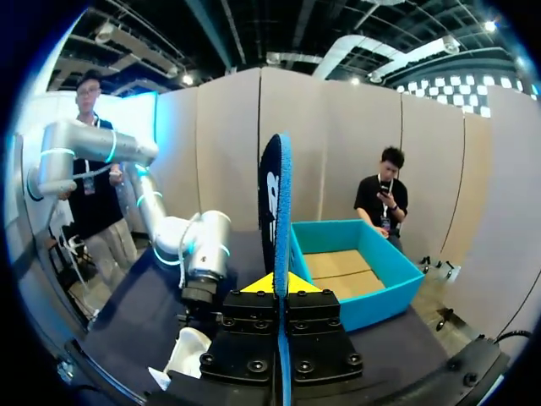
(1) Distance of point (182, 267) from the lens? In m, please.
Solution: about 0.37 metres
(2) Distance of point (341, 122) from the lens? In m, please.
Solution: about 1.51 metres
(3) Distance of point (204, 185) from the lens? In m, please.
Solution: about 1.83 metres
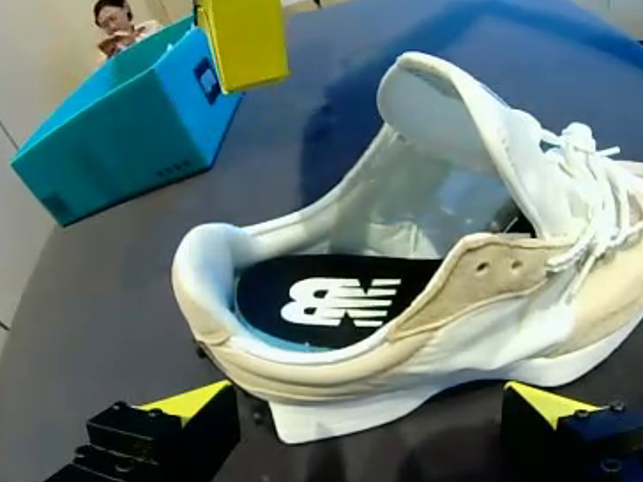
(4) Distance of the dark insole located at (324, 301) from the lens? In m, please.
Solution: about 0.17 metres
(5) Distance of point (474, 451) from the lens? In m, please.
Solution: about 0.16 metres
(6) Distance of point (354, 371) from the lens? In m, please.
Solution: about 0.13 metres
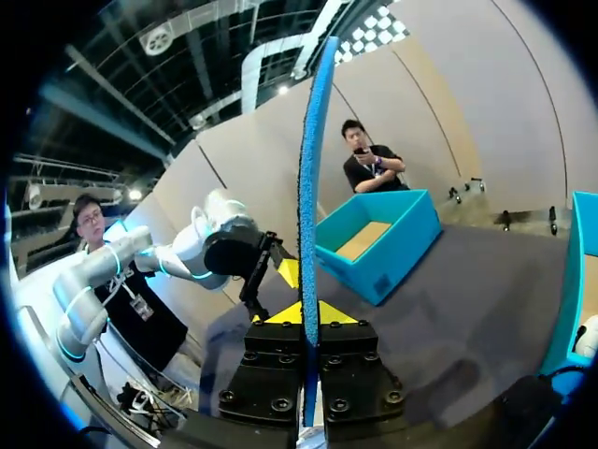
(7) Distance of point (247, 81) from the lens? In m, please.
Solution: about 4.01 metres
(8) Distance of the insole located at (310, 187) from the lens? In m, please.
Solution: about 0.08 metres
(9) Distance of point (320, 87) from the lens? In m, please.
Solution: about 0.07 metres
